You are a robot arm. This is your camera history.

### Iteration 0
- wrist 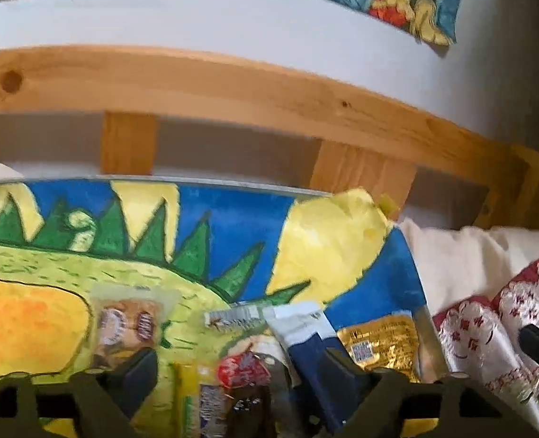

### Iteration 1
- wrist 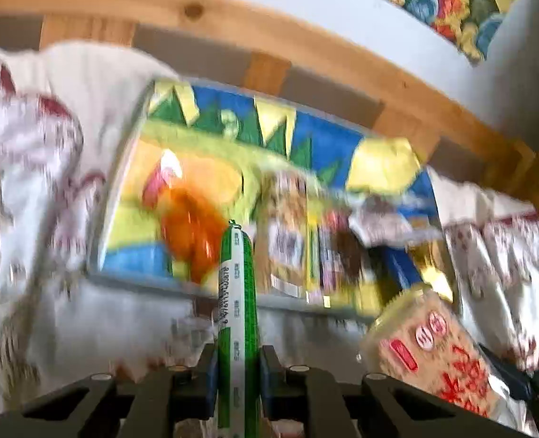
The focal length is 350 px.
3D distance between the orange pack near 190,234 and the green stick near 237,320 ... 13.0 cm
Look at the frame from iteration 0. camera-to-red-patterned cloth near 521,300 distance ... 23.1 cm
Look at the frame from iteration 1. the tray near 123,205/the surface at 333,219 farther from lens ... the surface at 333,219
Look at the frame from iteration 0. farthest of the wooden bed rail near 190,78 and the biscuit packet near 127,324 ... the wooden bed rail
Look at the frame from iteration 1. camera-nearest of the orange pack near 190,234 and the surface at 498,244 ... the orange pack near 190,234
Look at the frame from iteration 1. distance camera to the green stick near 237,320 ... 14.5 cm
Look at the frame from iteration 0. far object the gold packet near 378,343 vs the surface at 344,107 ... the surface at 344,107
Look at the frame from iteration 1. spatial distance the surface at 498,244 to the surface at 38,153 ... 50.6 cm
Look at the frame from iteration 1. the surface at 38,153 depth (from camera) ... 23.8 cm
